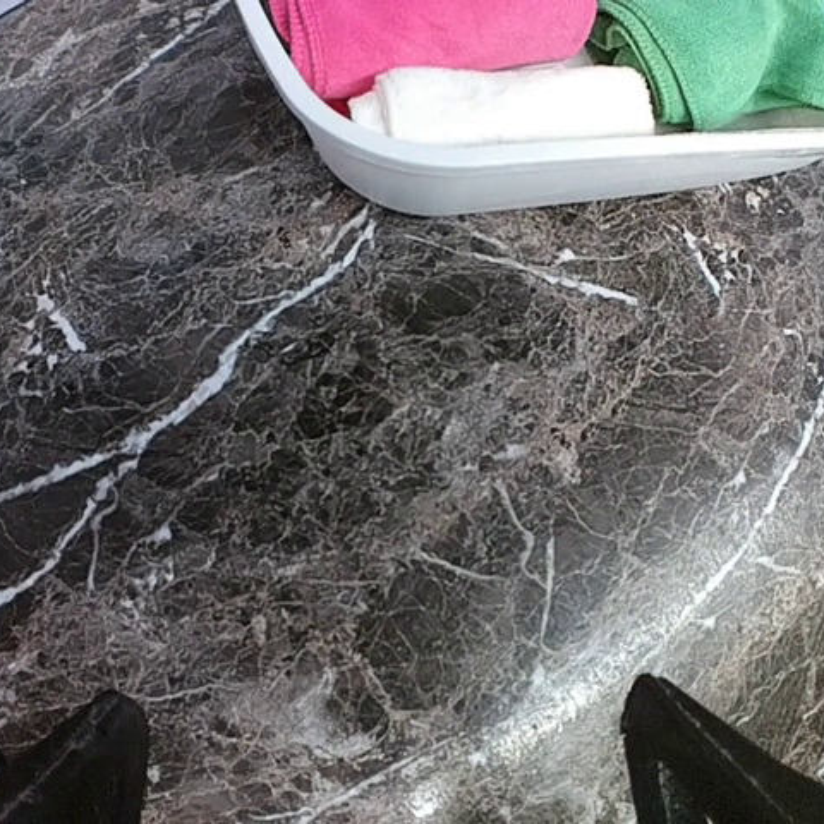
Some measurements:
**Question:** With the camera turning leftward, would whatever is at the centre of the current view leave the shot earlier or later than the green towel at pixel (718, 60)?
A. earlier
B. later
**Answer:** B

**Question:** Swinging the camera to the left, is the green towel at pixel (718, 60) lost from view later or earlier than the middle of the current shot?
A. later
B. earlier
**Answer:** B

